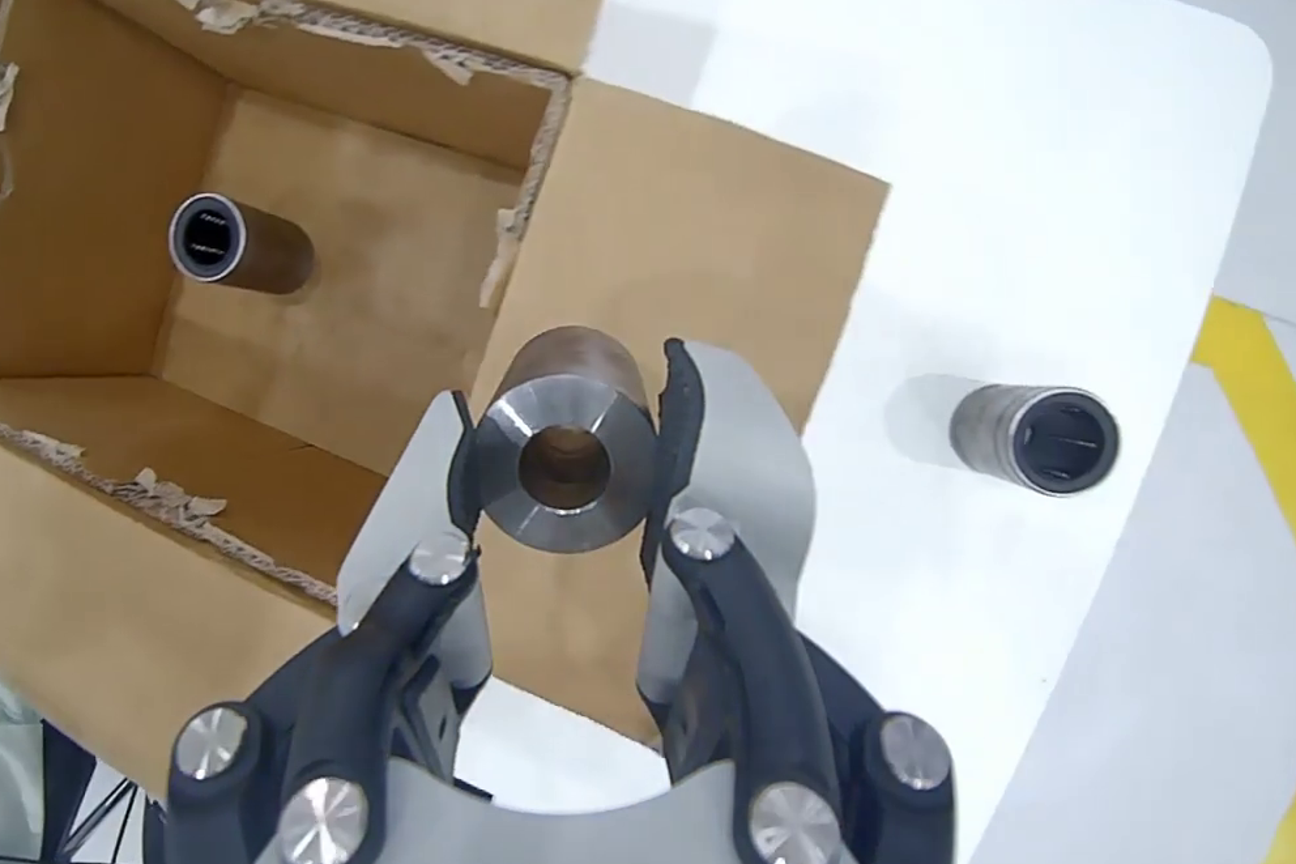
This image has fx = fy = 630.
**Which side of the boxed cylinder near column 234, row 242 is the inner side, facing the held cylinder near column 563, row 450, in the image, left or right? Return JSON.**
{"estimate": "right"}

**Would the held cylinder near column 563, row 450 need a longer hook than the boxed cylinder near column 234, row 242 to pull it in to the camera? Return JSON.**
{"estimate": "no"}

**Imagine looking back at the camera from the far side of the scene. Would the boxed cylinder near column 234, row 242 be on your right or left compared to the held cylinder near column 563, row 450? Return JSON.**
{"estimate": "right"}

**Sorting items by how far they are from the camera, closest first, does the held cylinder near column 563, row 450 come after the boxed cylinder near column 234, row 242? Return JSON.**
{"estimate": "no"}

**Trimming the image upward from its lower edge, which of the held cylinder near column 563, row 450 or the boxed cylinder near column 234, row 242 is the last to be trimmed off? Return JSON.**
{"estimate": "the boxed cylinder"}

